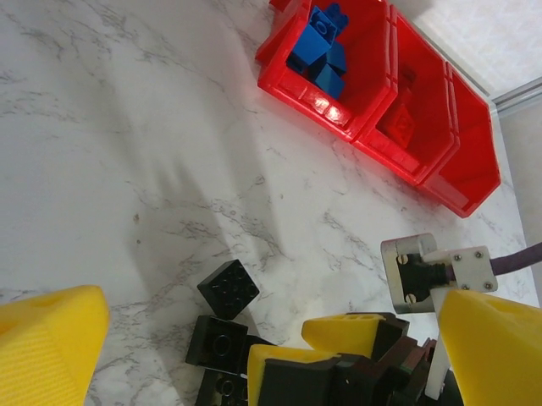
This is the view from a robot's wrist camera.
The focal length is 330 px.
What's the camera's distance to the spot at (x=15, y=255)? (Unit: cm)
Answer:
18.7 centimeters
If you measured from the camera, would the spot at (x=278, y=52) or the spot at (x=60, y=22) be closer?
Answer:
the spot at (x=60, y=22)
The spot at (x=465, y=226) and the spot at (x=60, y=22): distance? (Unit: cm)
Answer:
57.1 centimeters
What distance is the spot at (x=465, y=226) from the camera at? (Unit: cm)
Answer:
52.5 centimeters
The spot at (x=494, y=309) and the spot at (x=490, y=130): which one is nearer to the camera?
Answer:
the spot at (x=494, y=309)
